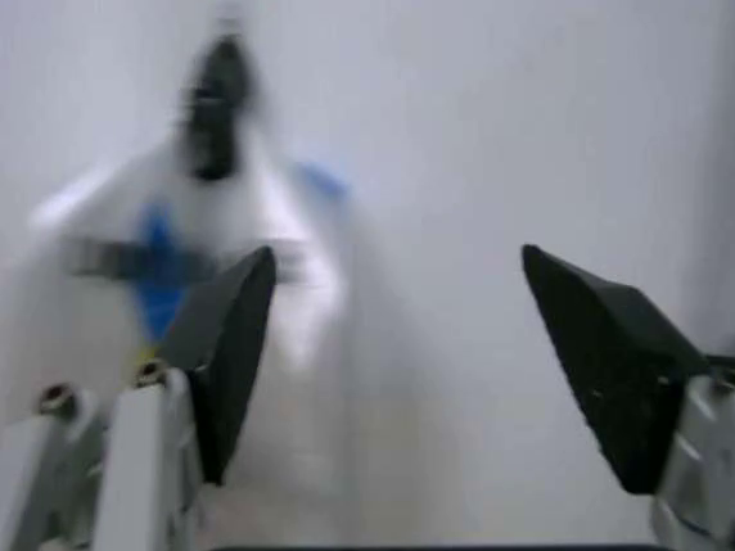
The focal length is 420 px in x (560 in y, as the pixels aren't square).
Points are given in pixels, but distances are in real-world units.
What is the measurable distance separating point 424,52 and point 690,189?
270mm

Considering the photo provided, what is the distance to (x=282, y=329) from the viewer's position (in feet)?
1.201

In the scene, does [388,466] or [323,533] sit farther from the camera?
[388,466]

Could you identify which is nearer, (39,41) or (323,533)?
(323,533)

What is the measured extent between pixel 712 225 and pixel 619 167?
0.310 ft

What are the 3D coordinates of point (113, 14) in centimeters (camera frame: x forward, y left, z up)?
(43.6, 27.4, 21.1)

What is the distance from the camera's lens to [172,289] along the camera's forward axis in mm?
425

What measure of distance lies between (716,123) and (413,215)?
0.289 metres

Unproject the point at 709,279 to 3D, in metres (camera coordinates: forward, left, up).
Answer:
(0.400, -0.323, -0.003)

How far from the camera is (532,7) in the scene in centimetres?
40.1

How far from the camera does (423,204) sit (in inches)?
16.45

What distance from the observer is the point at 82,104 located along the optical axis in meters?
0.444

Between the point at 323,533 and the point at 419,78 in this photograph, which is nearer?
the point at 323,533

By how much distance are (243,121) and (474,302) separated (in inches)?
10.44

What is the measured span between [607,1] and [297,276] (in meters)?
0.350

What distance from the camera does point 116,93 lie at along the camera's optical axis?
0.440 metres

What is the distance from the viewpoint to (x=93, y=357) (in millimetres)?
401

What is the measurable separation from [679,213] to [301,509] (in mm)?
405

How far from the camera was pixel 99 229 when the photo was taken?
39.0cm

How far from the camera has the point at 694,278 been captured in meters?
0.401

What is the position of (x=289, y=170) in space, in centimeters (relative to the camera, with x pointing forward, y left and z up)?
(41.1, 7.8, 7.8)
